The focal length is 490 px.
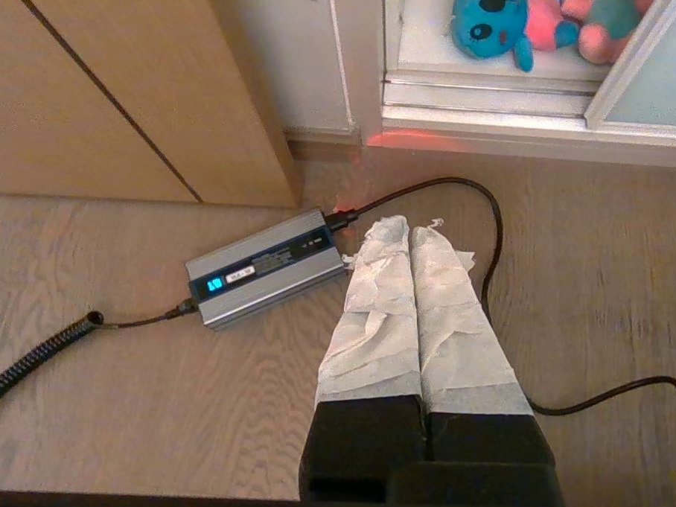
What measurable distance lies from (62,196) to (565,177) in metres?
0.83

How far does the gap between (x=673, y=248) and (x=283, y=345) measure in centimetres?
62.0

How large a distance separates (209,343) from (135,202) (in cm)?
28.4

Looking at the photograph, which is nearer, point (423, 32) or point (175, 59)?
point (175, 59)

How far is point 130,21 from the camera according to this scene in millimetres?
435

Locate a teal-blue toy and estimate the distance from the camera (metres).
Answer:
(488,16), 0.706 metres

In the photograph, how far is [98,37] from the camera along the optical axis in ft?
1.51

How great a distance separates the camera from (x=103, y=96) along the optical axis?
21.45 inches

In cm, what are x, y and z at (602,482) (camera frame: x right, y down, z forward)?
(35.6, 30.9, 63.3)

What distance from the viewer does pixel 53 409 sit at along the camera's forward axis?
74.2cm

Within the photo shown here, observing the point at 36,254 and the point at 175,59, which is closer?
the point at 175,59

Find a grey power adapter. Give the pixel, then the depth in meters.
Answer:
(265, 268), 0.723 meters

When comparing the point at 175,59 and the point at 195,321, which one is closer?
the point at 175,59

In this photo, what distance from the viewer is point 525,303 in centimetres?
72.2

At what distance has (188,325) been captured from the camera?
0.76 meters

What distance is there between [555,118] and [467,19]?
20.3cm

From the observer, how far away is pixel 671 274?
71.6cm

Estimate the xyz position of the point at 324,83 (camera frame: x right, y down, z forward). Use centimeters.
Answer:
(-1.8, -23.8, 68.1)

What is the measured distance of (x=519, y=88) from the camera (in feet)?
2.50

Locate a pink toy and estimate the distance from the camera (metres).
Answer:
(607, 16), 0.696 metres
